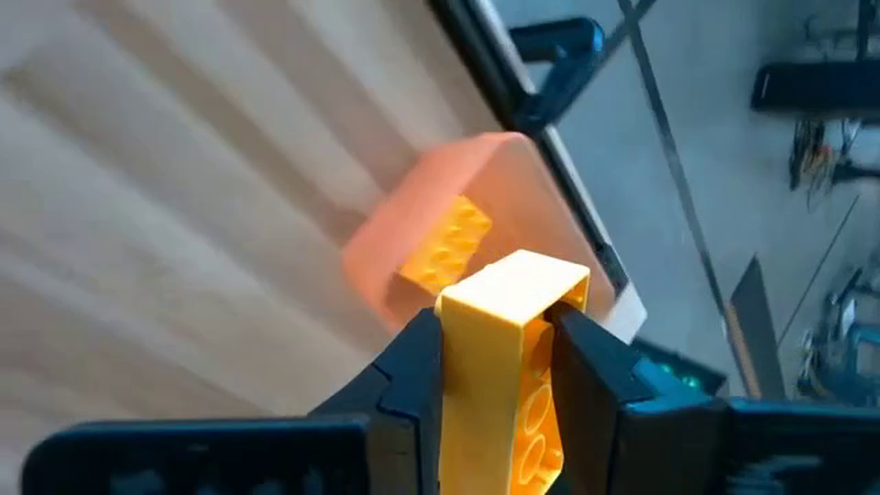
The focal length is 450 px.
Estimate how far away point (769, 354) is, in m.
3.736
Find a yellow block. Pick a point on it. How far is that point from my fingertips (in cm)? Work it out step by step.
Where the fingertips would meet: at (491, 323), depth ≈ 10.9 cm
Yellow block: at (437, 260), depth ≈ 28.7 cm
Ahead = object depth − fingertip depth = 28.7 − 10.9 = 17.8 cm
Right of the fingertips ≈ -1.7 cm
Down from the fingertips ≈ -1.0 cm
Straight-line distance = √(ahead² + right² + down²) = √(17.8² + (-1.7)² + (-1.0)²) = 17.9 cm
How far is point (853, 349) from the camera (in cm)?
381.0
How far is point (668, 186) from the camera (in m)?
2.292
